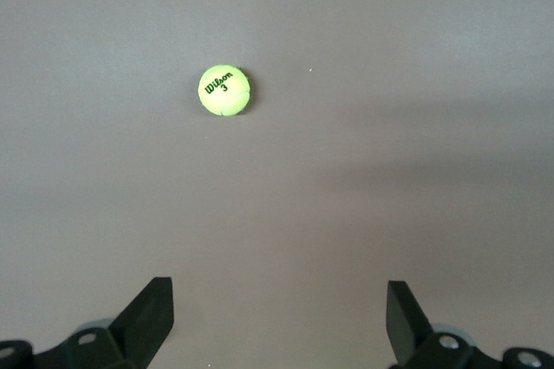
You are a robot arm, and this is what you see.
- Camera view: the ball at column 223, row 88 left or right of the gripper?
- Horizontally, the ball at column 223, row 88 is offset from the gripper to the left.
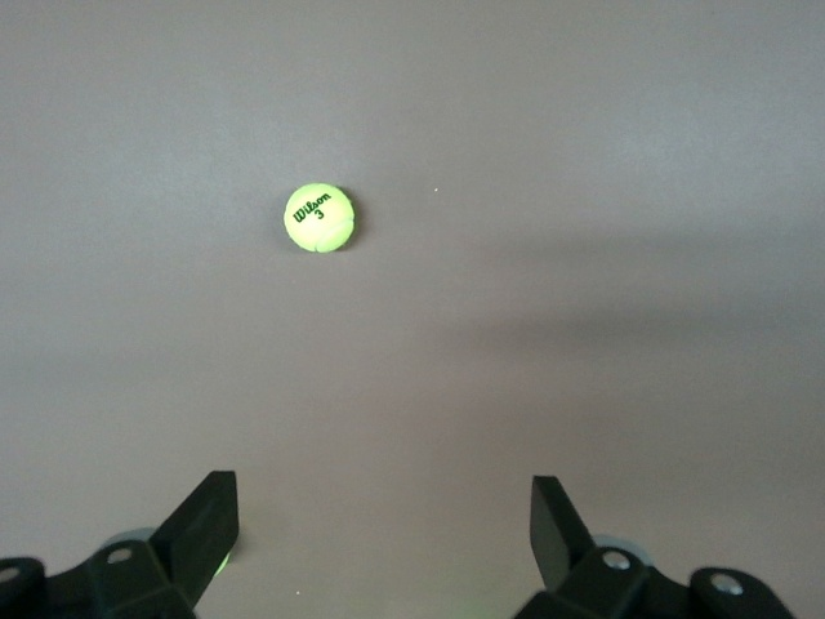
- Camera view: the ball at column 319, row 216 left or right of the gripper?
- Horizontally, the ball at column 319, row 216 is offset from the gripper to the left.
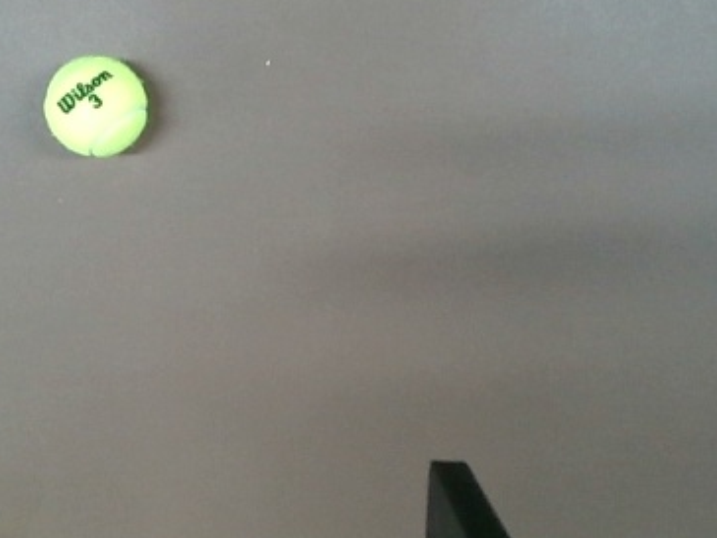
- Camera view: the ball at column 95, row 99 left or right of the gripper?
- Horizontally, the ball at column 95, row 99 is offset from the gripper to the left.
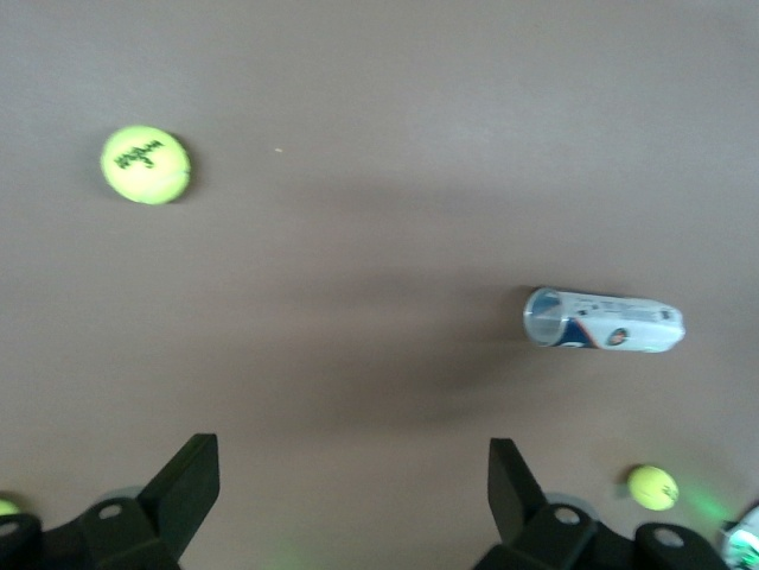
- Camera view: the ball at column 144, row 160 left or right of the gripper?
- Horizontally, the ball at column 144, row 160 is offset from the gripper to the left.
